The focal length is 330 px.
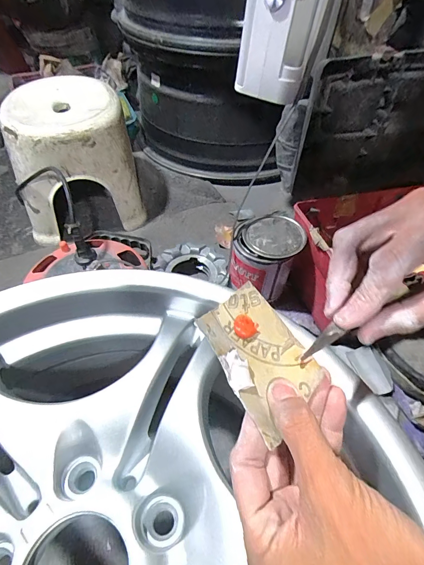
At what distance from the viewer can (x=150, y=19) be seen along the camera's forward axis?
24.40 inches

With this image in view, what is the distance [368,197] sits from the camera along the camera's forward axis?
582 mm

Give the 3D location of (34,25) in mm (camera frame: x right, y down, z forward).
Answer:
(-564, -818, 1003)

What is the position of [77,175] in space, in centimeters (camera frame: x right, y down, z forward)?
(-24.3, -19.5, 57.9)

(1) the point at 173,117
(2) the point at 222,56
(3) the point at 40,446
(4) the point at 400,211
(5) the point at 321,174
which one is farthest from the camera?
(1) the point at 173,117

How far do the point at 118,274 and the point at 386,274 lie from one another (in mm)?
242

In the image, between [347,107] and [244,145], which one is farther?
[244,145]

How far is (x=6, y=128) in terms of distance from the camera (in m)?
0.537

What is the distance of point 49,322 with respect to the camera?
328mm

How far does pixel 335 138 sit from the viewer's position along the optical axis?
498 mm

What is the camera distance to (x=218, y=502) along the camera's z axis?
21.9 centimetres

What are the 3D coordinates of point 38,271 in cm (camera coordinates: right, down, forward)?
(-28.8, -1.9, 53.2)

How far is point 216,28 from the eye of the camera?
591 mm

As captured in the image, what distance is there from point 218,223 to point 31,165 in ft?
1.255

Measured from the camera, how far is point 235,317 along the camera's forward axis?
0.729 feet

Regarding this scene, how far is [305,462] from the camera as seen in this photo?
162mm

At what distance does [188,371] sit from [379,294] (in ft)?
0.517

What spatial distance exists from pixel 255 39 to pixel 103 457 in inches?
19.83

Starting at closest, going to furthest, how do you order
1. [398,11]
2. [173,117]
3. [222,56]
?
[398,11], [222,56], [173,117]

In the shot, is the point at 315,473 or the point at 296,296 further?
the point at 296,296

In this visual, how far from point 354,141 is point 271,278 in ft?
0.819

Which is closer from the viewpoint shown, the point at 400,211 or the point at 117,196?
the point at 400,211

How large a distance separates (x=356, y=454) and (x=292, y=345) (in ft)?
0.317
